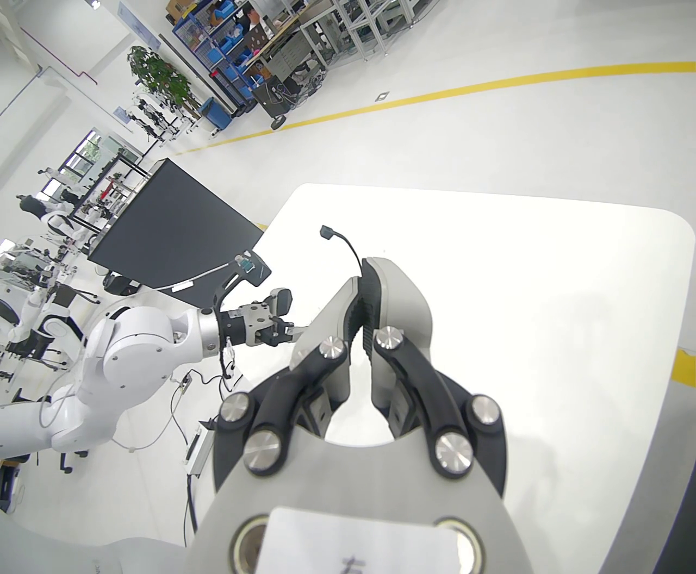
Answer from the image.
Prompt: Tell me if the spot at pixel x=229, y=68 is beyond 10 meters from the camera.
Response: no

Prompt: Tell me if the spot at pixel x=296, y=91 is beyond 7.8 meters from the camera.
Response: no

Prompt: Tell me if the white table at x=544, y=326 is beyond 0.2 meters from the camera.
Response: yes

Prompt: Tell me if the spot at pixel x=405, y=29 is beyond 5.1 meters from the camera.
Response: no

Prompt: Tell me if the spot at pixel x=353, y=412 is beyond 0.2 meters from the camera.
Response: yes

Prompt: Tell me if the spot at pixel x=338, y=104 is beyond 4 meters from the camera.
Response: no

